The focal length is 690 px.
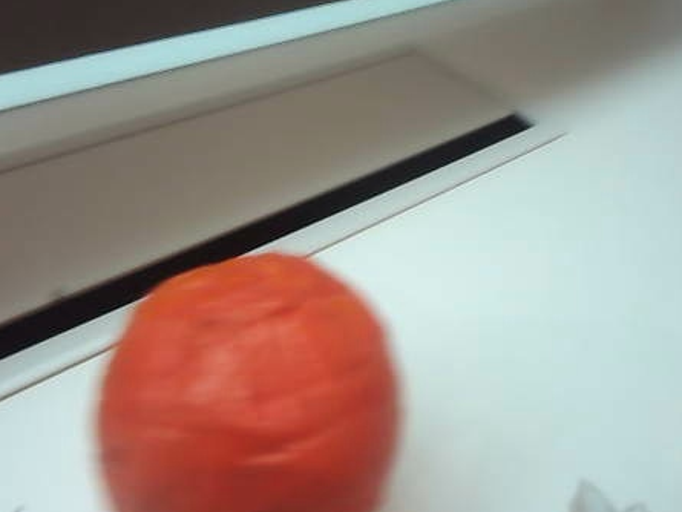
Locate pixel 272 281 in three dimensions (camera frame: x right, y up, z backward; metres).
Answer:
(-0.015, -0.006, -0.151)

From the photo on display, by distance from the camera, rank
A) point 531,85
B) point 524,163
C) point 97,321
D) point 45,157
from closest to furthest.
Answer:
1. point 97,321
2. point 45,157
3. point 524,163
4. point 531,85

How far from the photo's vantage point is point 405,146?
33.3cm

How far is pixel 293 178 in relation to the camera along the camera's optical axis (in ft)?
0.991

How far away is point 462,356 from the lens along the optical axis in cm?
23.3

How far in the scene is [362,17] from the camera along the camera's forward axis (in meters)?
0.435

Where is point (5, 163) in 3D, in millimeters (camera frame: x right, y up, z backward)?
(-133, 36, -286)

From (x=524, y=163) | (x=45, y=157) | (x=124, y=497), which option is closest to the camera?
(x=124, y=497)

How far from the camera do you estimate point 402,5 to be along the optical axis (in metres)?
0.455

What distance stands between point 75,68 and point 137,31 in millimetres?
32

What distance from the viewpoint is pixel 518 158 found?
338mm

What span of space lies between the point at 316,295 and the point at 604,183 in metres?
0.224

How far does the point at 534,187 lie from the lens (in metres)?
0.319

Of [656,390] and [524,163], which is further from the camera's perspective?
[524,163]

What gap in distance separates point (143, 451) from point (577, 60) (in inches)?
15.30

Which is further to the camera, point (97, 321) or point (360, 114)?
point (360, 114)

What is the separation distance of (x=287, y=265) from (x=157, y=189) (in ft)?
0.468

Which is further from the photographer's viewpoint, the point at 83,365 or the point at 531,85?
the point at 531,85

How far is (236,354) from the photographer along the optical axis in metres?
0.137

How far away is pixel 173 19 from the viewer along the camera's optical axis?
0.338 metres

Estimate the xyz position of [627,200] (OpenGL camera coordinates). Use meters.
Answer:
(0.133, 0.026, -0.320)

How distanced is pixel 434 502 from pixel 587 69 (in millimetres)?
324

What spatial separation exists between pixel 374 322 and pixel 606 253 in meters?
0.165
